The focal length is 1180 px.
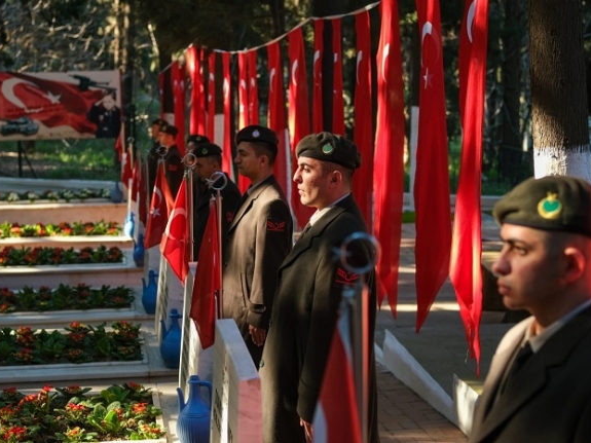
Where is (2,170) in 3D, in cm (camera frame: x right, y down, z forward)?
(-943, -165, 3786)

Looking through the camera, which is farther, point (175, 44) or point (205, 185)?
point (175, 44)

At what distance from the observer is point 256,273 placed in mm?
6518

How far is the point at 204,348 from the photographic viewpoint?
6.97 meters

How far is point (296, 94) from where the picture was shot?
522 inches

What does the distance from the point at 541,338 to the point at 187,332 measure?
207 inches

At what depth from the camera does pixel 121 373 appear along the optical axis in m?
9.36

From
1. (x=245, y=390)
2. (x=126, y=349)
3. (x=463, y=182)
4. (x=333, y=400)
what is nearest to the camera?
(x=333, y=400)

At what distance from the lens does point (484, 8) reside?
6747mm

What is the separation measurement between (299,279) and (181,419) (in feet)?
4.73

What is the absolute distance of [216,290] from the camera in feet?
23.4

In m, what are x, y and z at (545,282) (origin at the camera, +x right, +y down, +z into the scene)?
(0.57, 0.14, 2.68)

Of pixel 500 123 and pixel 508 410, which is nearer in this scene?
pixel 508 410

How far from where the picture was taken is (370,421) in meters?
5.12

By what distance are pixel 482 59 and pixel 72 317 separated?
20.8 ft

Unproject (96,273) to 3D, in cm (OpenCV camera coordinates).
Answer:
(-243, 64, 1432)

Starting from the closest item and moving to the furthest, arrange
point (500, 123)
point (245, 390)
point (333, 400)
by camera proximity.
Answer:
point (333, 400) → point (245, 390) → point (500, 123)

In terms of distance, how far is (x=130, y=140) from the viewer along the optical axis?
20.0 metres

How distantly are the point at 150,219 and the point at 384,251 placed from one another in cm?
335

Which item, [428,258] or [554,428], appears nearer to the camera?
[554,428]

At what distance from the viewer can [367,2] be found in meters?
21.5

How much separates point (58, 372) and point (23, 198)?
38.5ft

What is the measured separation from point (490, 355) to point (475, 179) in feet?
6.74
